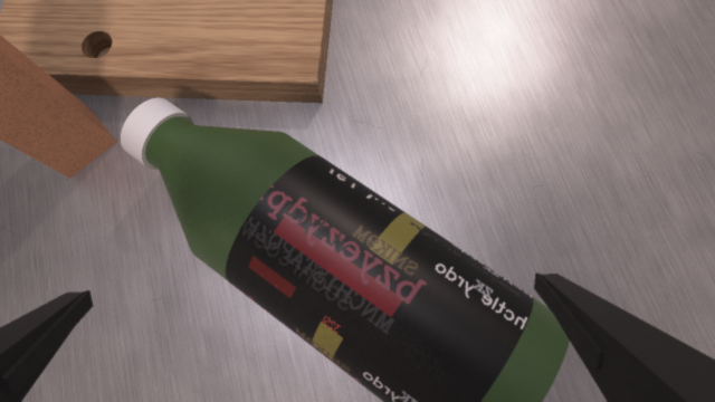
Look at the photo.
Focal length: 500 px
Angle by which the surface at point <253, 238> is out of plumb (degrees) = 66
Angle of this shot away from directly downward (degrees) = 17
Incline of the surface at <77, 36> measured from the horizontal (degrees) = 1
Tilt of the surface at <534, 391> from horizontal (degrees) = 1
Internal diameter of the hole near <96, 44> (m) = 0.016
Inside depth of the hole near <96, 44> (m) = 0.014
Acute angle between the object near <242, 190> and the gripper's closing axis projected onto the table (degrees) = 38
